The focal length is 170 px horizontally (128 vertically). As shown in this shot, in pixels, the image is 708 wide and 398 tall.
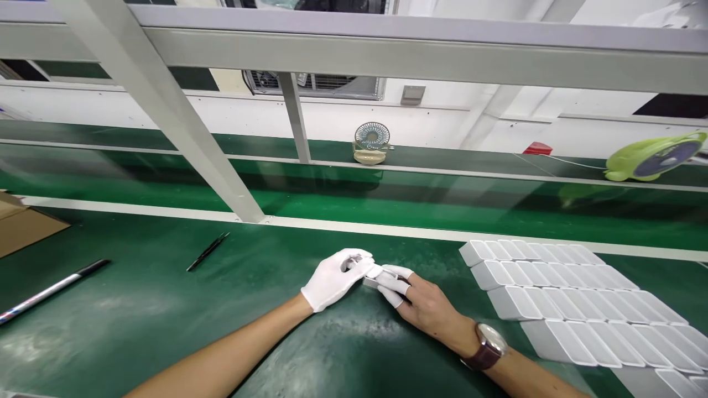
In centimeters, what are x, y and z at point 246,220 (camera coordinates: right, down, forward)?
(-29.6, 7.0, 46.2)

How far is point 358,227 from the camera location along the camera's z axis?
0.497m

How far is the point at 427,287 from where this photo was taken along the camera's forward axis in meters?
0.274

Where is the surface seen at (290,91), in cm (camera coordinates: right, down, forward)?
(-21.0, -45.4, 54.4)

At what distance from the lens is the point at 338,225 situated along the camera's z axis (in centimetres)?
51.2

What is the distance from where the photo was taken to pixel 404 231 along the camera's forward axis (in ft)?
1.576

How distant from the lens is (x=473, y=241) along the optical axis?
391 millimetres

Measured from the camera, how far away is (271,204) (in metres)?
0.539

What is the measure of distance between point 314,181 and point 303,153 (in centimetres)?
21.8

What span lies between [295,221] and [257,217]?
0.332 ft

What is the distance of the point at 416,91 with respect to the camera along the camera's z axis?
1.681 metres

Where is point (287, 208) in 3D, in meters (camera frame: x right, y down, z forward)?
(-0.216, 0.033, 0.537)

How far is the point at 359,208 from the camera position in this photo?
557 mm

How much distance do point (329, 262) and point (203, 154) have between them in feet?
1.054

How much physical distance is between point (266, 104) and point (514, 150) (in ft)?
9.633

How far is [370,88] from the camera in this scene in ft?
5.792

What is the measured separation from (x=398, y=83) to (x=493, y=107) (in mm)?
933
